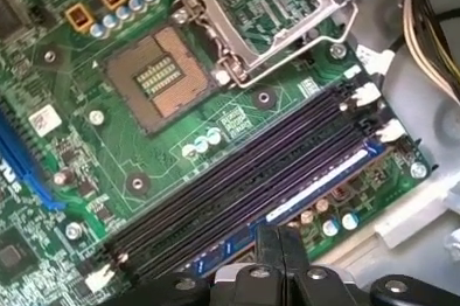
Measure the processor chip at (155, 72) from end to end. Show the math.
Physical size ≈ 4.0 cm
Edges: (135, 44), (183, 113)
Apparent size = sqrt((183 - 135)^2 + (113 - 44)^2) = 84 px
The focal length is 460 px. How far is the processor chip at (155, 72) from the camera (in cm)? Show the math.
Distance from the camera = focal length * physical size / apparent size = 460 * 4.0 / 84 = 21.9 cm
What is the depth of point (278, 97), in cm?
22.7
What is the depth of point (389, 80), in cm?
23.8
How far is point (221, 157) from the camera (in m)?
0.227
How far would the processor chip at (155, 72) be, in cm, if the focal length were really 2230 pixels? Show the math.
Distance from the camera = focal length * physical size / apparent size = 2230 * 4.0 / 84 = 106.2 cm
